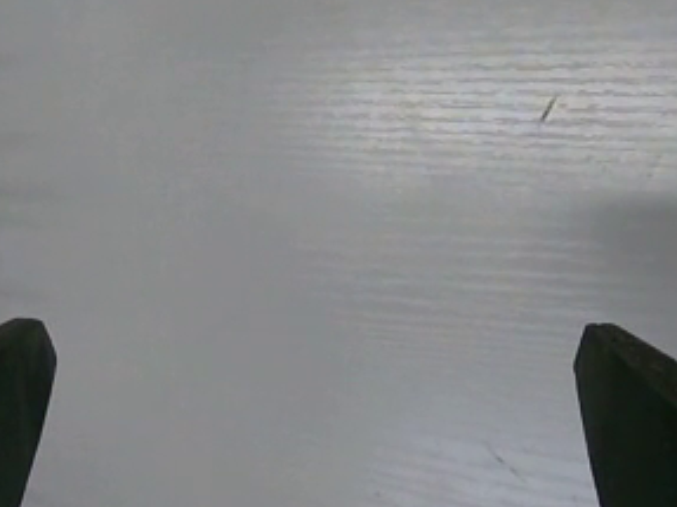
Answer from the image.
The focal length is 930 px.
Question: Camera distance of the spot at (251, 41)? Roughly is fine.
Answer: 28 cm

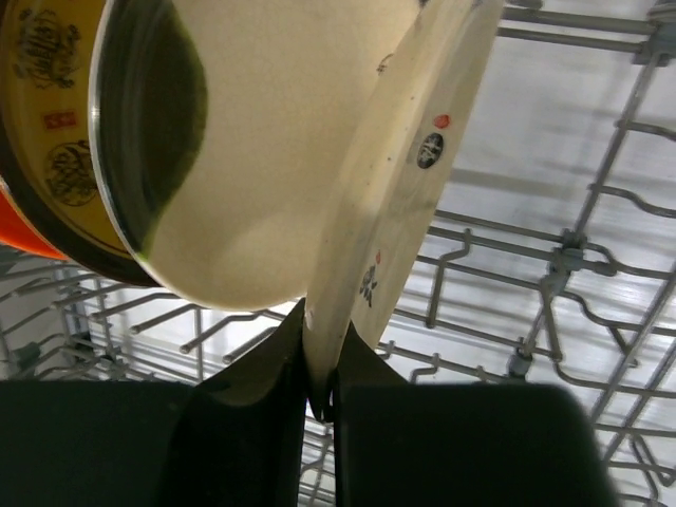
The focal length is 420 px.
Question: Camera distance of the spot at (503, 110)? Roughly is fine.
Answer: 22 cm

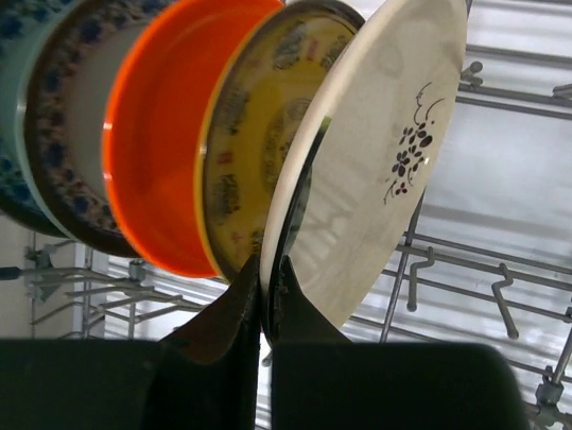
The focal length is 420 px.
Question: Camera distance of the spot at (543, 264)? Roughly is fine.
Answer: 25 cm

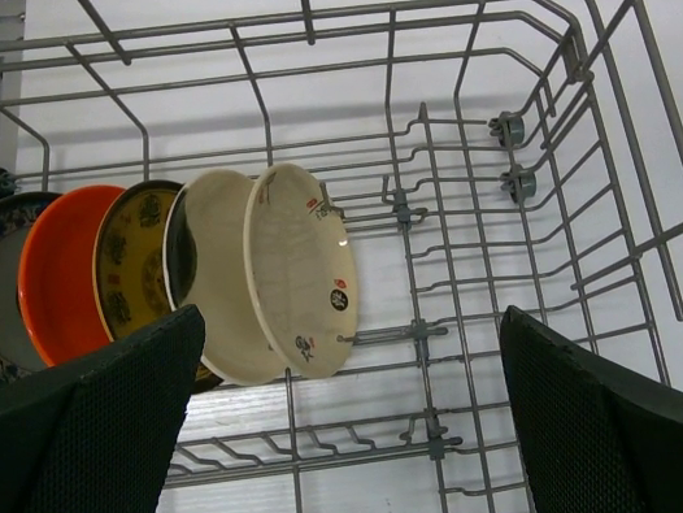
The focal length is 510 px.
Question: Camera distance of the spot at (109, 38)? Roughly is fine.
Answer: 34 cm

